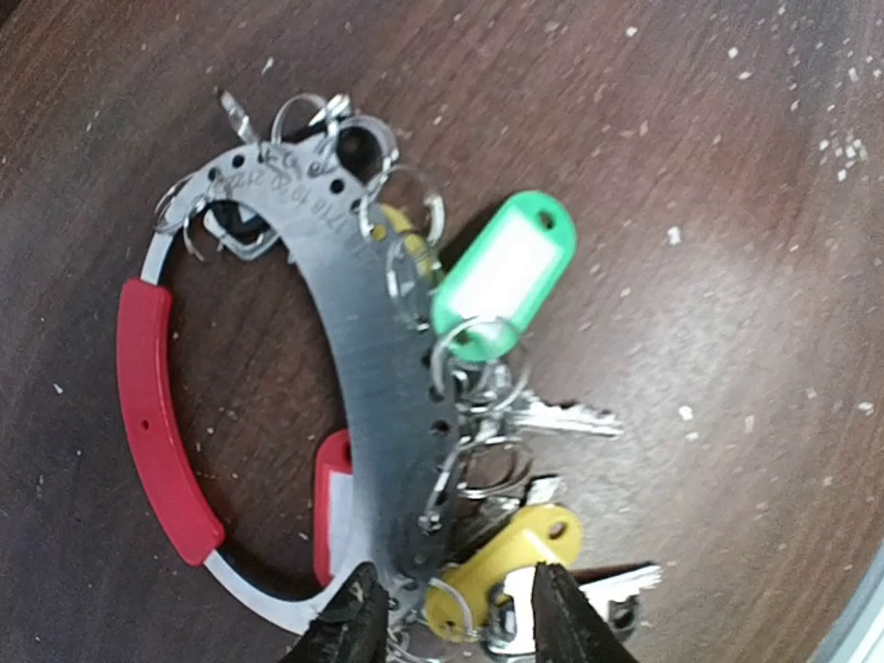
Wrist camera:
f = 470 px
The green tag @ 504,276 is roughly 0.9 inches across.
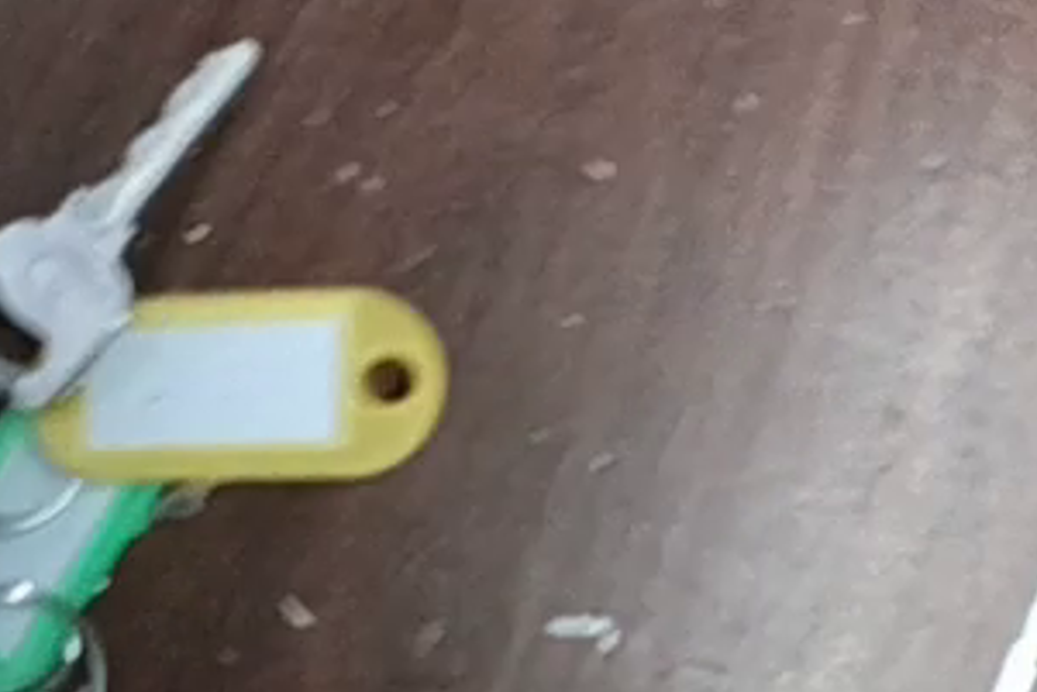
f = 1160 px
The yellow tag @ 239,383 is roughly 0.9 inches across.
